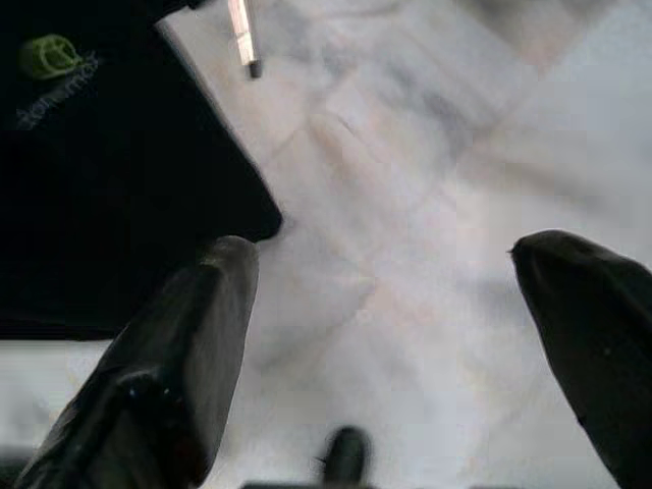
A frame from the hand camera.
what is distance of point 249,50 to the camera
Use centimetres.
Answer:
That's 86.2 centimetres.
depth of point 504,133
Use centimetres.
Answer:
Around 76.1 centimetres.
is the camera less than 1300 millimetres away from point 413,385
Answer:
yep
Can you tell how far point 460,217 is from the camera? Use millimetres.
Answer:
It's roughly 716 millimetres from the lens.
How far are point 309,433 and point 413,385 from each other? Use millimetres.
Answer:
About 180 millimetres.
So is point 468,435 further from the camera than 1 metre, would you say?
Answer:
nope
